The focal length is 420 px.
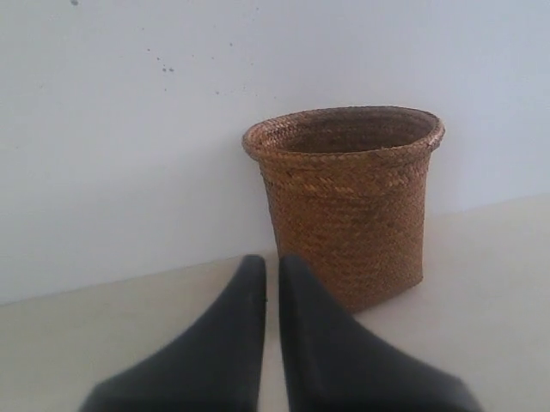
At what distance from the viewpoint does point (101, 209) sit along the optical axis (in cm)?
64.1

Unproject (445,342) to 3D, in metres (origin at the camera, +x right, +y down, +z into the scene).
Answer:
(0.203, 0.184, 0.502)

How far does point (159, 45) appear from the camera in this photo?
59.5cm

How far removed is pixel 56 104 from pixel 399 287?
0.53m

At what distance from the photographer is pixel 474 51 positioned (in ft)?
2.35

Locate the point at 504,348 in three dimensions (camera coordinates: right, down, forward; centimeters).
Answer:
(26.3, 18.4, 48.7)

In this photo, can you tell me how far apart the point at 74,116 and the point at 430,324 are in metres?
0.55

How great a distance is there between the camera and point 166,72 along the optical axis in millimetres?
607

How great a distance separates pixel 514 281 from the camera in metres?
0.60

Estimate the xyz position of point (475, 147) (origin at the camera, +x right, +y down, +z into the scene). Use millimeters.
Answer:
(372, -73, 783)

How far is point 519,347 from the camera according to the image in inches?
19.17

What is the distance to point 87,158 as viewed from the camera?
2.014 ft

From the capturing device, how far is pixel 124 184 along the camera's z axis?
63.7 centimetres

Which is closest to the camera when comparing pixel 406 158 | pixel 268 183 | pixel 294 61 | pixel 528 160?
pixel 406 158

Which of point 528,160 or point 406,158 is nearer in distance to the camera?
point 406,158

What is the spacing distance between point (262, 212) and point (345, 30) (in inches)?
12.45

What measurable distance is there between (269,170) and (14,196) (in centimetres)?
37.2

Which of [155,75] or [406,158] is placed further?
[155,75]

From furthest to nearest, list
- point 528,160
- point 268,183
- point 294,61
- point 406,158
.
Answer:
point 528,160, point 294,61, point 268,183, point 406,158

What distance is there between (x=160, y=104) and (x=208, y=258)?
26.7cm

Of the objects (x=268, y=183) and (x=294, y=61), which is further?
(x=294, y=61)

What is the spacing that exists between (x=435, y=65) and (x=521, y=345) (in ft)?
1.45

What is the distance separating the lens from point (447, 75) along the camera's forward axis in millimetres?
719
